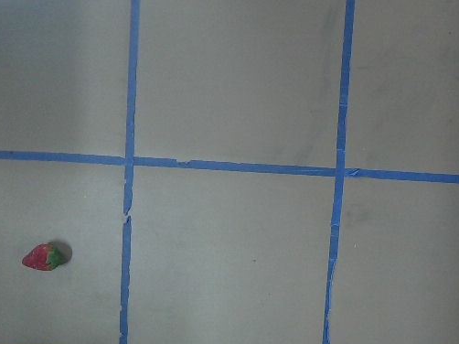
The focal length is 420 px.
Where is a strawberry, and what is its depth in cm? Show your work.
Location: (44, 258)
Endpoints: (35, 268), (56, 248)
Span in pixels = √((56 - 35)² + (268 - 248)²) = 29 px
True span ≈ 3.0 cm
Depth = focal length · true span / span in pixels = 420 · 3.0 / 29 = 43.4 cm
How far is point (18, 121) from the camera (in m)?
0.483
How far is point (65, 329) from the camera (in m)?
0.503
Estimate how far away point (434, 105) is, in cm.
48.3
